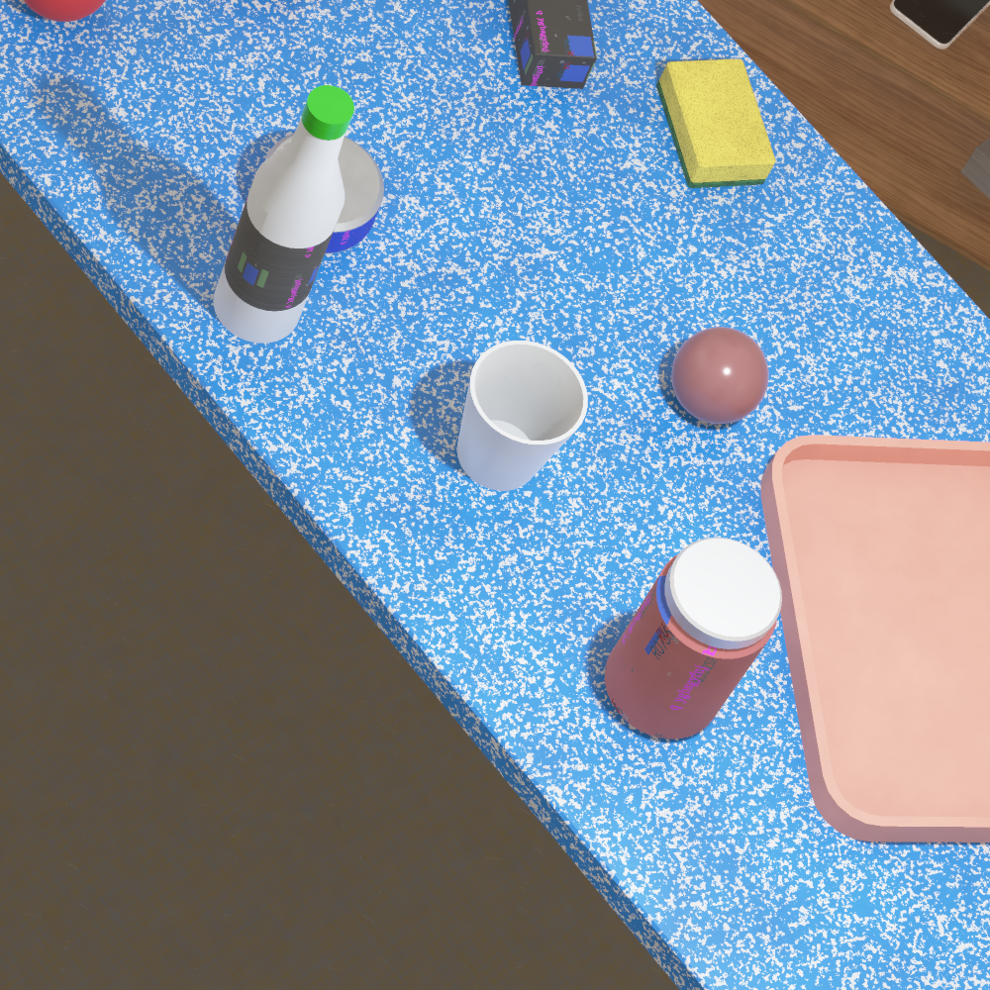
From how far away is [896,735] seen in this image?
2272 mm

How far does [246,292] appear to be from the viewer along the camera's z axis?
88.83 inches

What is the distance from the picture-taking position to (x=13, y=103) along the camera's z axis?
234.6 centimetres

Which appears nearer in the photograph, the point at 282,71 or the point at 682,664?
the point at 682,664

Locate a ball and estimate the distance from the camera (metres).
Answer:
(720, 375), 2.311 metres

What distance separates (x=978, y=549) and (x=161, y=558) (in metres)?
1.136

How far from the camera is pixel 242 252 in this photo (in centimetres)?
223.4

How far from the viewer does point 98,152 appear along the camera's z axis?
2.344 m

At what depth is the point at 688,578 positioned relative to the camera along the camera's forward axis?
6.971 feet

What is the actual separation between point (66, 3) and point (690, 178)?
461 mm

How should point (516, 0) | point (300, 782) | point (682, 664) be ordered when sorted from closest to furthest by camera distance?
1. point (682, 664)
2. point (516, 0)
3. point (300, 782)

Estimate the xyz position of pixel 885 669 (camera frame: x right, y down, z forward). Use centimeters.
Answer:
(26.2, 11.7, 229.5)

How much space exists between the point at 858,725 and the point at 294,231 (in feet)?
1.630

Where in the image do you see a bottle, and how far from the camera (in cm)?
[286,225], 218.4 cm

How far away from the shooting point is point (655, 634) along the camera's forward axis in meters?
2.143

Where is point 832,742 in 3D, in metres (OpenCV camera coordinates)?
(0.223, 0.164, 2.256)

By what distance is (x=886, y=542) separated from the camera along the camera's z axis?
2.348m

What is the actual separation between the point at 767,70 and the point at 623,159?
1.365 meters
